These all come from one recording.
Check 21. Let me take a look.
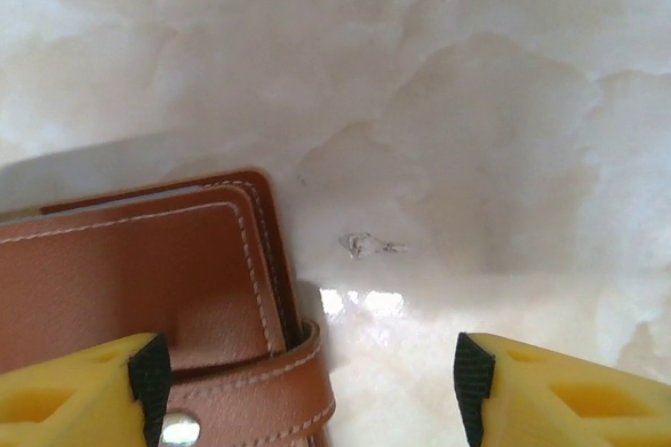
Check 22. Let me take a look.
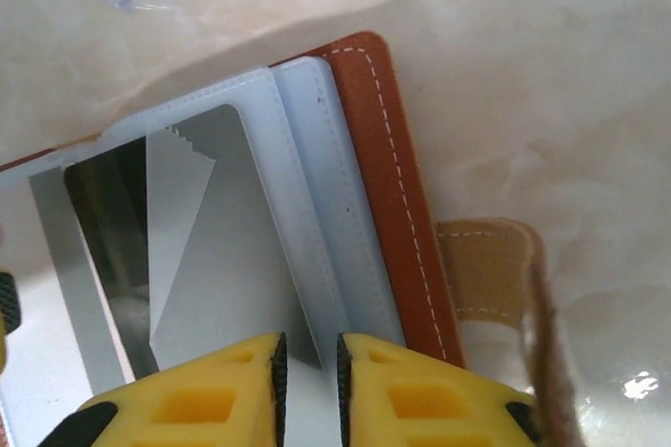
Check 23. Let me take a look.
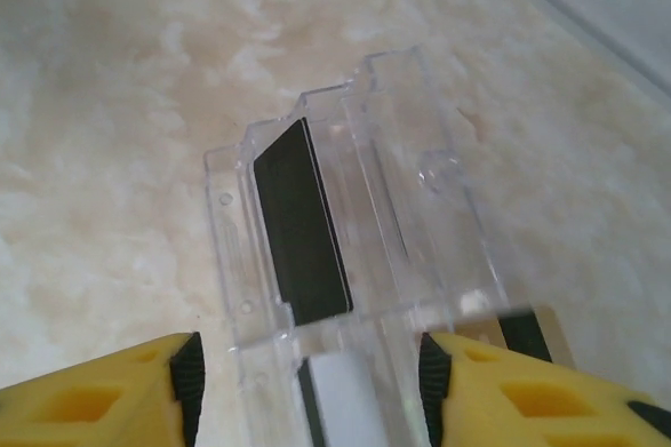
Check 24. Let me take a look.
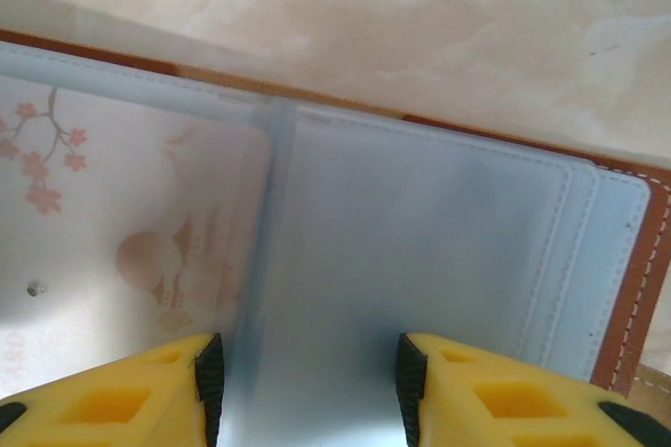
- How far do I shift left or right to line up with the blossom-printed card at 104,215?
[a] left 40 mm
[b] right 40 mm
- a
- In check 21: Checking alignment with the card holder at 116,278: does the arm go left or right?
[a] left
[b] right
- a
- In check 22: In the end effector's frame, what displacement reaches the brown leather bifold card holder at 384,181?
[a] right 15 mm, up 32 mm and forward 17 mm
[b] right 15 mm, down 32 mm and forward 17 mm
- a
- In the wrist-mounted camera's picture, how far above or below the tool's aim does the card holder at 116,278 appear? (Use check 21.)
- up 12 mm
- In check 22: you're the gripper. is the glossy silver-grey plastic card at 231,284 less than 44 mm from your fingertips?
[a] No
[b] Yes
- b
